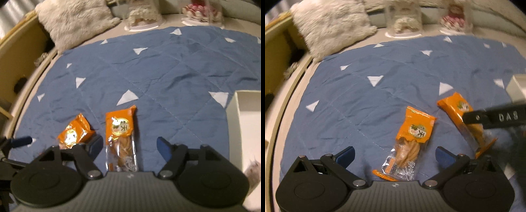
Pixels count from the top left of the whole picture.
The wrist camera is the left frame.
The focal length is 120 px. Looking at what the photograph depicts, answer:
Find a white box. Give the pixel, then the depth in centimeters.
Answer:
[234,114], 11.7 centimeters

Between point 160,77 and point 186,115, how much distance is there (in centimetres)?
9.9

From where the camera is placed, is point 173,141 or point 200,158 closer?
point 200,158

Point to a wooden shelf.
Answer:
[17,54]

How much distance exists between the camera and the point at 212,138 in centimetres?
15.1

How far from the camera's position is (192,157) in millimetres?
73

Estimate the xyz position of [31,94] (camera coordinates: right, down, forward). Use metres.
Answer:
(-0.447, -0.074, 0.408)

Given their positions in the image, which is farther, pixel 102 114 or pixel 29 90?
pixel 29 90

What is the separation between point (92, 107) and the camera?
10.30 inches

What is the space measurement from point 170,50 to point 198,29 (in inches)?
6.05

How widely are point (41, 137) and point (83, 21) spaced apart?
52.8cm

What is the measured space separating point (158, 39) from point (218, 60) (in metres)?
0.183

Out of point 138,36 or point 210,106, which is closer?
point 210,106

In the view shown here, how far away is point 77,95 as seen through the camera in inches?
11.60

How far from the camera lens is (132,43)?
0.346m

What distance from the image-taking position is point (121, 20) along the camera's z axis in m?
0.573

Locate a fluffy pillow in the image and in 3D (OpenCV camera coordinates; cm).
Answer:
(73, 21), at (-27.0, -42.3, 40.9)

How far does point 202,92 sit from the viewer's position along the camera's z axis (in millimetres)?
191

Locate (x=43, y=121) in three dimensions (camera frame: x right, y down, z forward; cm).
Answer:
(-25.1, 3.0, 28.1)

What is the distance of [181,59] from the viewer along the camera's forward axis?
24.1 centimetres
